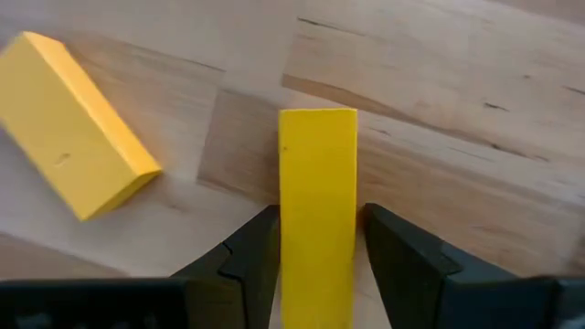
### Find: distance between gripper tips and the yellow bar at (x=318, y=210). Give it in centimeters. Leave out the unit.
1.5

